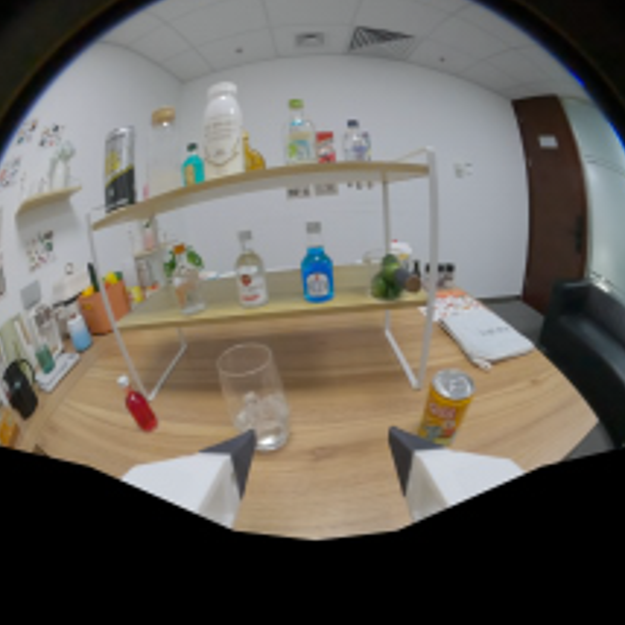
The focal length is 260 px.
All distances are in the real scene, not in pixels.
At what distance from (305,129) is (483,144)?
262.4cm

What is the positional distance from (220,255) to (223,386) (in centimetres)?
202.9

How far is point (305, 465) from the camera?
10.72 inches

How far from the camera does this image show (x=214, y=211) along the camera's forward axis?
191.9 cm

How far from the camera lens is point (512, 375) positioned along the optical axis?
0.351m

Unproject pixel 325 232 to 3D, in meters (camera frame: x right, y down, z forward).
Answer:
(0.106, -0.659, 2.022)

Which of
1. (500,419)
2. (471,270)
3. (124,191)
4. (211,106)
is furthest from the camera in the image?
(471,270)

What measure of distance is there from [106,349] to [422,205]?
2.313 m

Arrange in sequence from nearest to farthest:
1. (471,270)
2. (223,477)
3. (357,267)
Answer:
(223,477) < (357,267) < (471,270)

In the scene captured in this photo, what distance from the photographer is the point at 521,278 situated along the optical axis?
7.204 ft

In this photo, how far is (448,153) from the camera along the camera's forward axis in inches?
67.51

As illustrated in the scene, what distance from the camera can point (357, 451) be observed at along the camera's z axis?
28.6 centimetres

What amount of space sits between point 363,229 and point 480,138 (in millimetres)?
1642

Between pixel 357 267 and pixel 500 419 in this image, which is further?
pixel 357 267

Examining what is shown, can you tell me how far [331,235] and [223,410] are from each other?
1867 mm

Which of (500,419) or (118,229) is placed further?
(118,229)

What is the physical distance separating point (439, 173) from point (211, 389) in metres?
2.338

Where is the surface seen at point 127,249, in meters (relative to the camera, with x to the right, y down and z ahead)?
(-1.117, -0.376, 1.198)

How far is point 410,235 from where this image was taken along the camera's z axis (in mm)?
2031

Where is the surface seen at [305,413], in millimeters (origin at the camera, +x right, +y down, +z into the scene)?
(-11, 149, 357)

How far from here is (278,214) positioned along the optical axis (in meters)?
1.955

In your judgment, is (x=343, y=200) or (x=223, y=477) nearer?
(x=223, y=477)

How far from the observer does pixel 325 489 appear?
0.238 m
